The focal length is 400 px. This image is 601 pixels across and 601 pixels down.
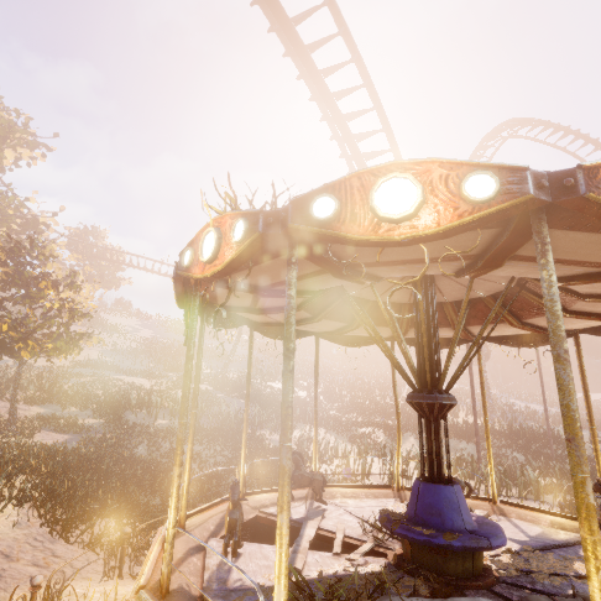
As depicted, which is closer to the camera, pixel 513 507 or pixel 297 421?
pixel 513 507

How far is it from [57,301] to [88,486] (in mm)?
7644

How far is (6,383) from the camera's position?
21.5 meters

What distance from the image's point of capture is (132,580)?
23.4 feet

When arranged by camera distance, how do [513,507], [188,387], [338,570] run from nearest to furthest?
[188,387] → [338,570] → [513,507]

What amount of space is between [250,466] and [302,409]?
1520 cm

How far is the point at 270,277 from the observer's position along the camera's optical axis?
4.85 metres

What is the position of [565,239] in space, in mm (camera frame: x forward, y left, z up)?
(3456, -2224, 533)

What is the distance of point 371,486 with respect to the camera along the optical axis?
9.59m

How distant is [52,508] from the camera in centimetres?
820

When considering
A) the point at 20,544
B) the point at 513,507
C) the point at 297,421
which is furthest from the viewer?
the point at 297,421

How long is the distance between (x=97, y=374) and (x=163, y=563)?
1134 inches

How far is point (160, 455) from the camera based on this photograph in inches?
554

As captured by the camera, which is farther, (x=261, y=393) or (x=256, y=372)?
(x=256, y=372)

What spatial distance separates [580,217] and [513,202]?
2.77 ft

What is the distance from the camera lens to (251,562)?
5.45 metres

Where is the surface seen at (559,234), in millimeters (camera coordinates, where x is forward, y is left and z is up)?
(3364, -2118, 561)

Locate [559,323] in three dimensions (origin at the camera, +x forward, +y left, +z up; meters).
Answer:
(2.77, -1.71, -0.14)

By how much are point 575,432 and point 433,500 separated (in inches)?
142

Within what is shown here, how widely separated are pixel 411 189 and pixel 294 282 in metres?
1.23

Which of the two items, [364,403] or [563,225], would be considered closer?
[563,225]

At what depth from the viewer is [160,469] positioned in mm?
12439

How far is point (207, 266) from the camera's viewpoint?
13.6ft
